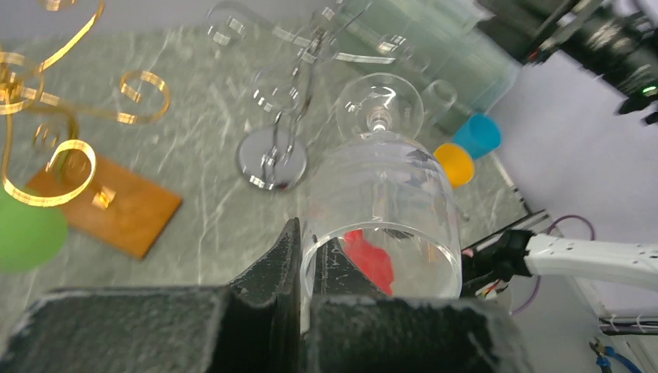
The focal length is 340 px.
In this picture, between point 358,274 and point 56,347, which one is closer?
point 56,347

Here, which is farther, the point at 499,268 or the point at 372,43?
the point at 372,43

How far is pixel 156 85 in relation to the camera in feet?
2.223

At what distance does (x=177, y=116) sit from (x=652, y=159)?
0.955 metres

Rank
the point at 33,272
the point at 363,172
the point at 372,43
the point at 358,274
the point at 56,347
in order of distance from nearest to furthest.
the point at 56,347, the point at 358,274, the point at 363,172, the point at 33,272, the point at 372,43

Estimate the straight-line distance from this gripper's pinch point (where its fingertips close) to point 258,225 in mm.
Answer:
503

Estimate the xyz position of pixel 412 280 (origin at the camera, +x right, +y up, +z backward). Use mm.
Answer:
(36, -39, -143)

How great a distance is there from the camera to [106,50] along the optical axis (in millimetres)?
673

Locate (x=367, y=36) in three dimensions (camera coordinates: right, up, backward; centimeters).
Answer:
(9.0, 34.7, -76.0)

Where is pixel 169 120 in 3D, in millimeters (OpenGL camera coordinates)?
(-314, 135, -659)

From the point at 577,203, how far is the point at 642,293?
0.229 m

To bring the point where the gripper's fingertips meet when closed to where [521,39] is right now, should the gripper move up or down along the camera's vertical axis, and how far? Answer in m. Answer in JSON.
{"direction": "up", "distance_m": 0.197}

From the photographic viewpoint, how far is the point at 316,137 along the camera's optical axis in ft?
2.461

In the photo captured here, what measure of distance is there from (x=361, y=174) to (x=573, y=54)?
1.222 feet

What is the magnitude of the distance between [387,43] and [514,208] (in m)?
0.522

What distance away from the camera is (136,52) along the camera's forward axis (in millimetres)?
693

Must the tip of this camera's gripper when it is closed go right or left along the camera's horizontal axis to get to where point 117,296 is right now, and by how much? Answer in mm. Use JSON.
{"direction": "left", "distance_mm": 16}

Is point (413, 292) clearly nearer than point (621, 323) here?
Yes

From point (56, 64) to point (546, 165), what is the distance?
111.0 centimetres

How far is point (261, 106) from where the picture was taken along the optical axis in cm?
73.7

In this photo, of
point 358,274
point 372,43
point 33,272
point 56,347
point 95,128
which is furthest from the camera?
point 372,43

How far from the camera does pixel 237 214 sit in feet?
2.068

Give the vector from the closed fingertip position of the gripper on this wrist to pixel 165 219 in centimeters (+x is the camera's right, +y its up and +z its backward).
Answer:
(-27.0, -3.5, -41.8)

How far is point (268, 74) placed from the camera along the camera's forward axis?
2.543ft

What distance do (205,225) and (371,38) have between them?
542 mm

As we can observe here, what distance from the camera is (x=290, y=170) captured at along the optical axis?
2.226ft

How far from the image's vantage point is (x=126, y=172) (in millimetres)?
576
